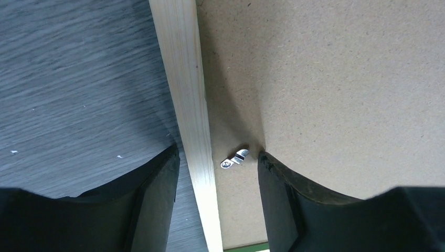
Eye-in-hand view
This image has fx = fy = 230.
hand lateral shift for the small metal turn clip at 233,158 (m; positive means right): 0.01
